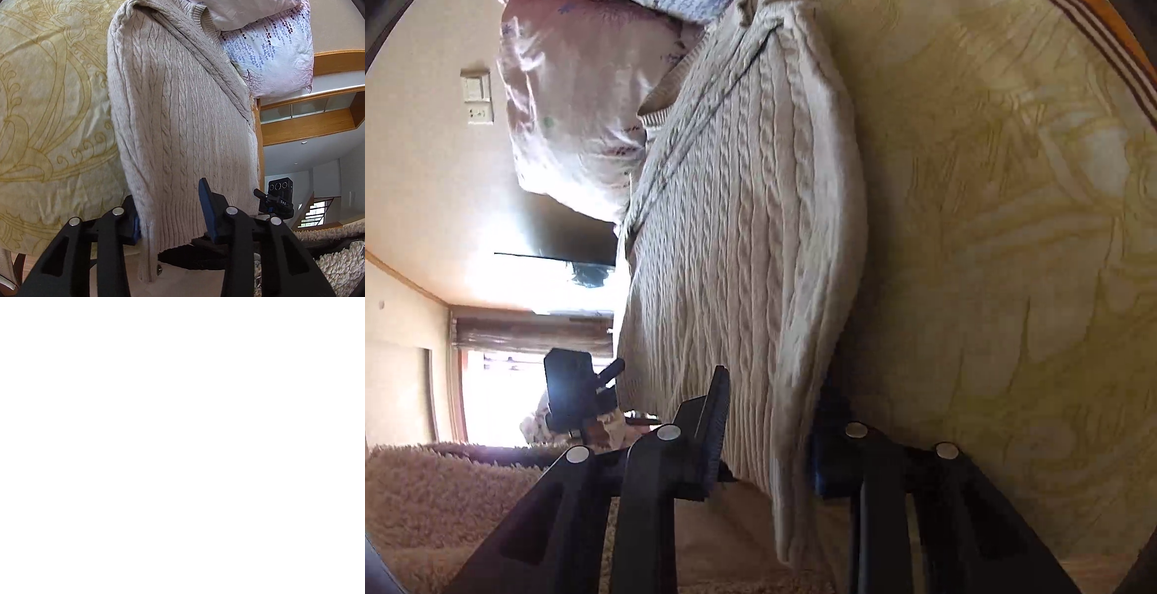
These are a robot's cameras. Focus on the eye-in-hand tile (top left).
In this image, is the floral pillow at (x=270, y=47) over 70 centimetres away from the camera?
No

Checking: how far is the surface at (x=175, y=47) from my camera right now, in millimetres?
The surface at (x=175, y=47) sits about 190 millimetres away.

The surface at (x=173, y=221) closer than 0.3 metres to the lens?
Yes

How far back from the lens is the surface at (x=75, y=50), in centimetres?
Depth: 8.1 centimetres.

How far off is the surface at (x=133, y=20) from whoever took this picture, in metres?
It's about 0.124 metres away.

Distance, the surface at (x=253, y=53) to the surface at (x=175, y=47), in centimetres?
About 39.9 centimetres.

